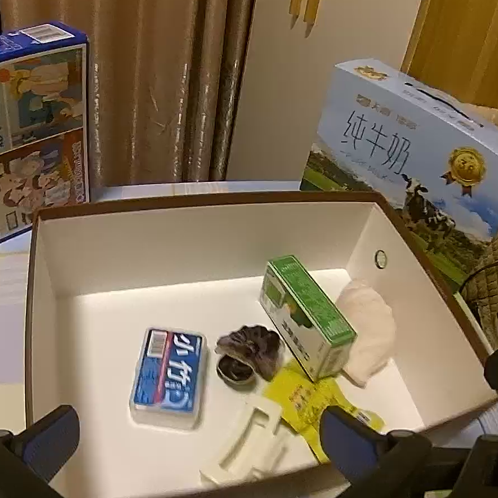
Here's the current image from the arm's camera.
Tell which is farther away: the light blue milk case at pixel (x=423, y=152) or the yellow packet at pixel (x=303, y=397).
light blue milk case

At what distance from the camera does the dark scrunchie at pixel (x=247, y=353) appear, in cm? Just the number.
35.2

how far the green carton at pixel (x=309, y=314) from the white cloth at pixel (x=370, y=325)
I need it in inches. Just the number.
3.0

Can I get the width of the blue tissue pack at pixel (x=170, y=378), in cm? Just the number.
5.6

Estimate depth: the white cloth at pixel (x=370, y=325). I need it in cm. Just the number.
38.3

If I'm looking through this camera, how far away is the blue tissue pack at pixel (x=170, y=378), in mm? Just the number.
340

